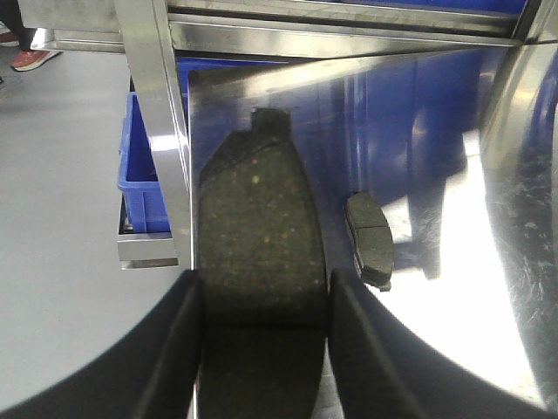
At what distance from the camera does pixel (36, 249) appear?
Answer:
58.4 inches
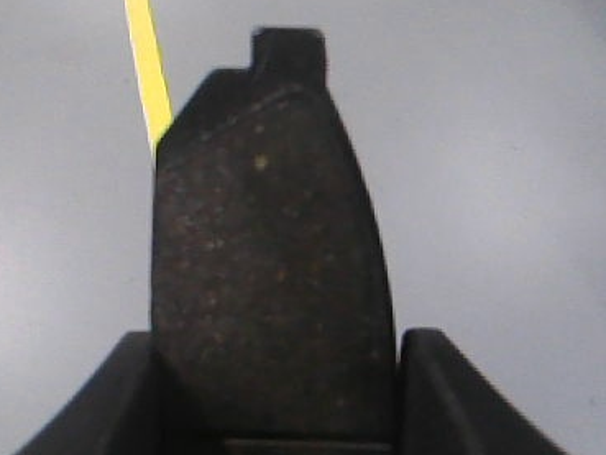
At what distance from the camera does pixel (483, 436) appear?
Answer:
3.9 inches
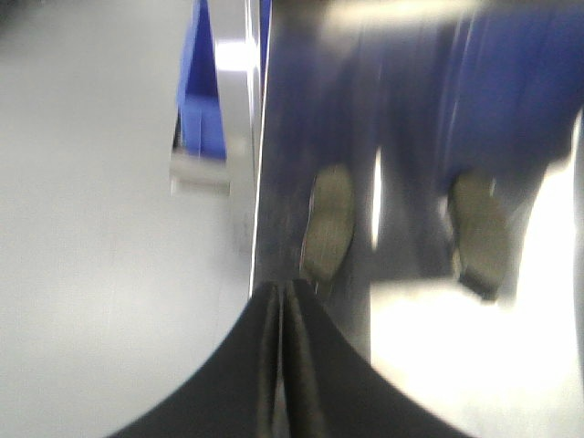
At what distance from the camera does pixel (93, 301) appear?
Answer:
45.6 inches
